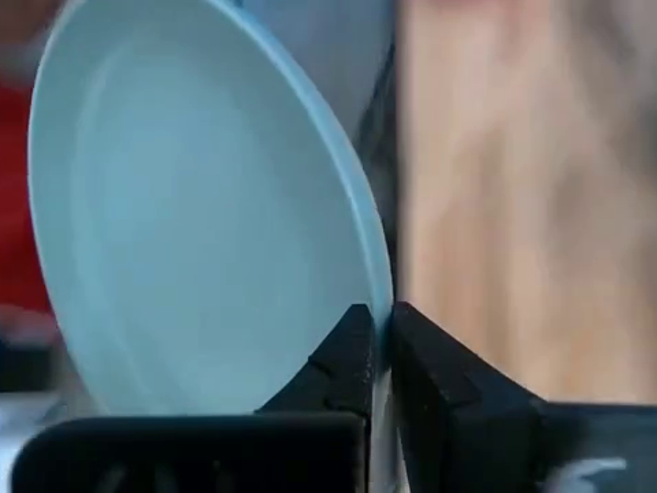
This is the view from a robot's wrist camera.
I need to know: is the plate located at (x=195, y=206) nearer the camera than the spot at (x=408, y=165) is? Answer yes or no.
yes
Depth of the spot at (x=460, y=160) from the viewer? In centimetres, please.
Close to 41.1 cm.
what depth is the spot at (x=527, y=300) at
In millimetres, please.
About 346 mm.
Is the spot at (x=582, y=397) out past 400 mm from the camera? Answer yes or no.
no
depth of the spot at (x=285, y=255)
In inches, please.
I'd say 5.4 in.
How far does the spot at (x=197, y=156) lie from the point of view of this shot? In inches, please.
6.0 in or so.
